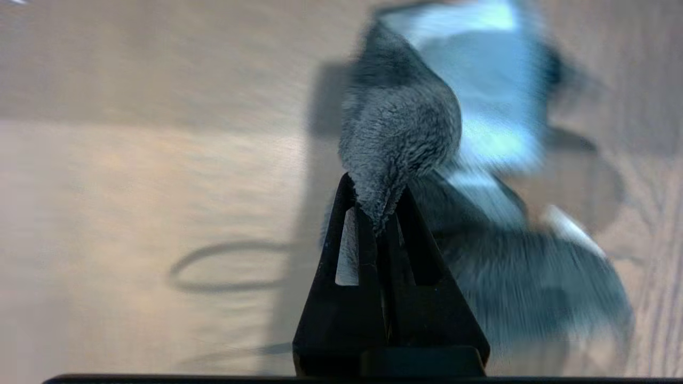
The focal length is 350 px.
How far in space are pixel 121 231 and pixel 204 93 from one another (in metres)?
0.122

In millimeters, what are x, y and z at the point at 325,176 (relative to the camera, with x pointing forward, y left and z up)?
(208, 10, 11)

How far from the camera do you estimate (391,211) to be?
0.350 ft

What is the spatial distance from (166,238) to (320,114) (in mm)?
141

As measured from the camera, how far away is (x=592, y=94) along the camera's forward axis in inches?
6.53

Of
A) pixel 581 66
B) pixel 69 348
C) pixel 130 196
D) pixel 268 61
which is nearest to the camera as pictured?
pixel 581 66

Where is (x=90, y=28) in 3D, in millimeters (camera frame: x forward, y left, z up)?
(220, 160, 106)

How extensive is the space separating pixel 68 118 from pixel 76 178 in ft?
0.137

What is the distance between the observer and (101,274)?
0.267 meters

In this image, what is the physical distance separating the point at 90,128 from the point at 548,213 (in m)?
0.288

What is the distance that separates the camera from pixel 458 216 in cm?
17.6

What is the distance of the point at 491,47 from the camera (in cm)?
16.3

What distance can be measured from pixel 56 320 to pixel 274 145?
0.831 feet

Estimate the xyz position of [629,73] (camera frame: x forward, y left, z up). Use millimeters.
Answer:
(161, -132, 56)

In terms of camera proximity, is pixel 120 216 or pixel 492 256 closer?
pixel 492 256

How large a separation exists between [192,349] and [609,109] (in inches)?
11.89

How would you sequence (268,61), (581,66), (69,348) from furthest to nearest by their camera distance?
1. (69,348)
2. (268,61)
3. (581,66)

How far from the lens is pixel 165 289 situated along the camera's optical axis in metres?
0.255

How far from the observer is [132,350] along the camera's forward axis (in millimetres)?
278

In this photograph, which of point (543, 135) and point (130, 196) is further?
point (130, 196)

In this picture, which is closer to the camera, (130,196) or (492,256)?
(492,256)

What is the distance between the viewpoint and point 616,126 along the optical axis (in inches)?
6.56

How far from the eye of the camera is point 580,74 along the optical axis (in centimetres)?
16.5
